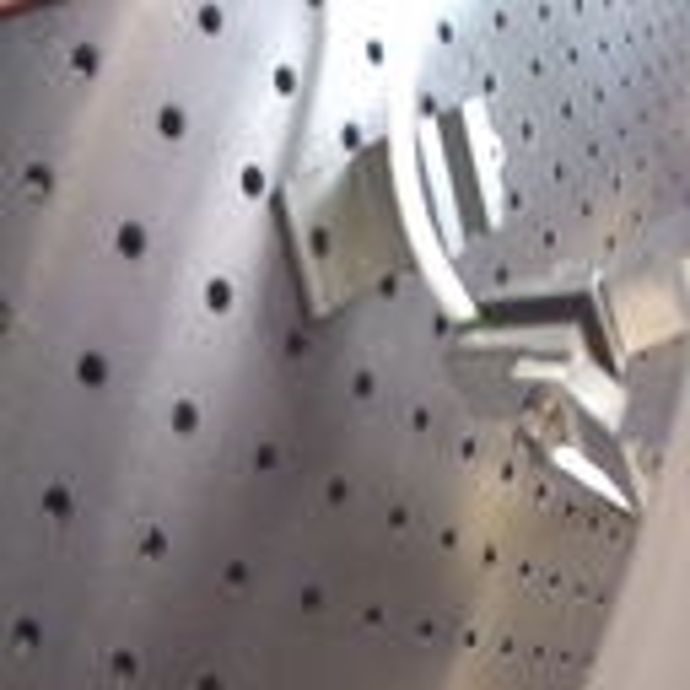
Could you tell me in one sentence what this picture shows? It shows a slightly blurry, tilted close-up of a shiny metal surface dotted with rows of holes, with some metal blocks or brackets and a curved white cable on it.
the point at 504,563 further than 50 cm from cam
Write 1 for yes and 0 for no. 0
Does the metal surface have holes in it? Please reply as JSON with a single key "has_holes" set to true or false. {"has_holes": true}
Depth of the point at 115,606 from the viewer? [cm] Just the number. 12
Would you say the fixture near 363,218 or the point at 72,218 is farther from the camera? fixture near 363,218
